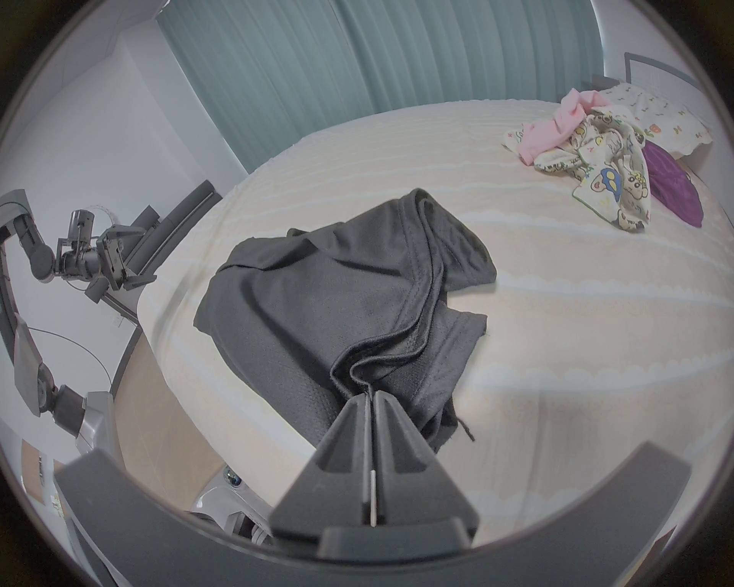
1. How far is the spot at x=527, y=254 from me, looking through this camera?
0.144 meters.
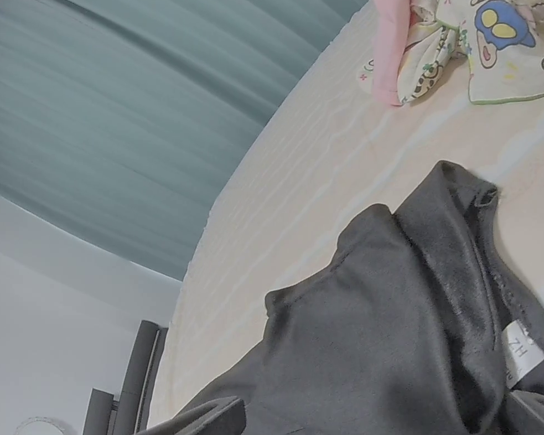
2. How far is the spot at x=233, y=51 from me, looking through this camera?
1.419 meters.
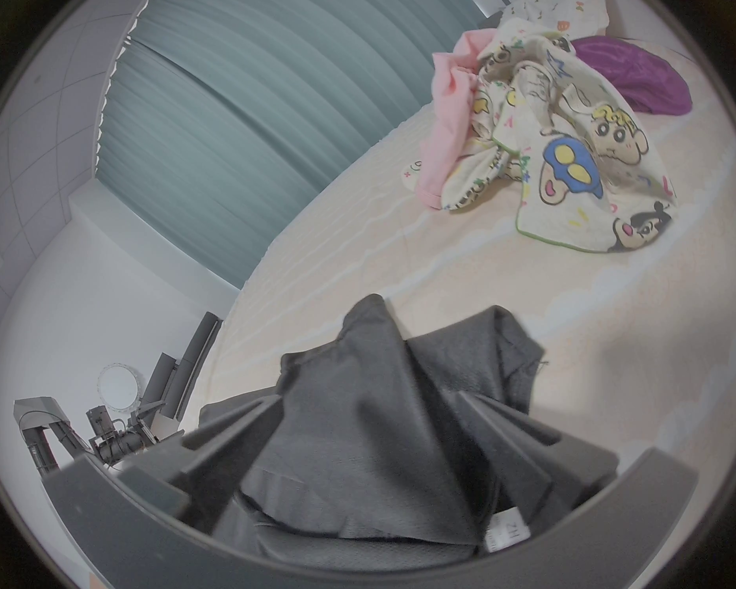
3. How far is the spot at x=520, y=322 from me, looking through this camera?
0.092 meters.
